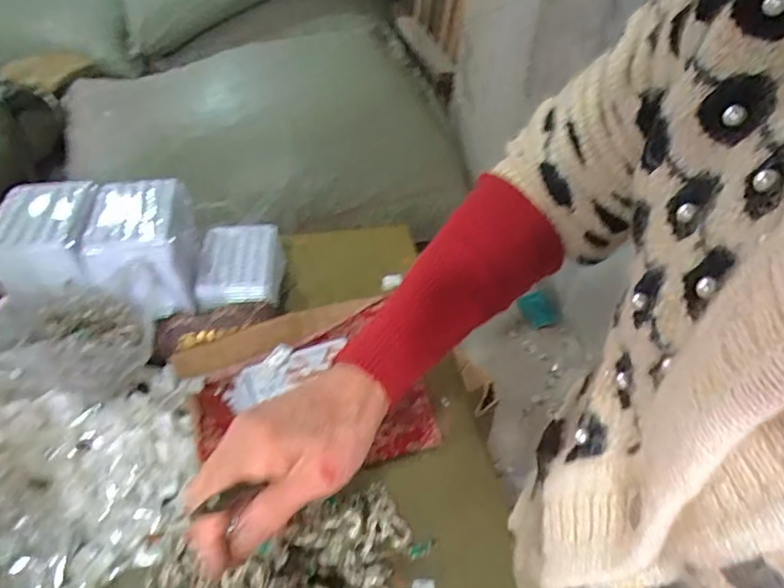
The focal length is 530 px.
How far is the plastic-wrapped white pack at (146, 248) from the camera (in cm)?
60.9
